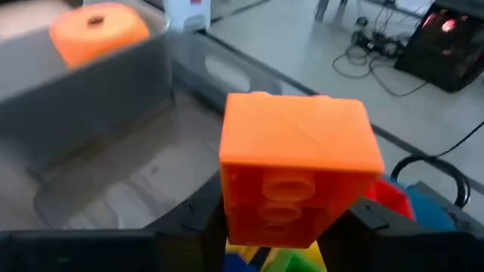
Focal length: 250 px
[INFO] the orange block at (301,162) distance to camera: 5.2 cm
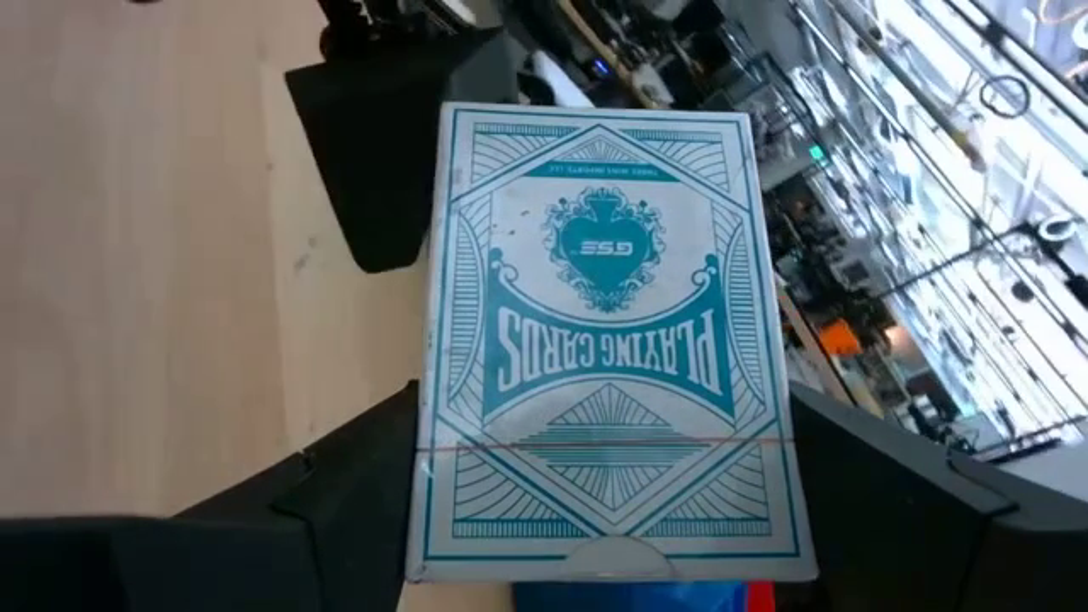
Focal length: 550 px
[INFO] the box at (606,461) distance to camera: 9.1 cm
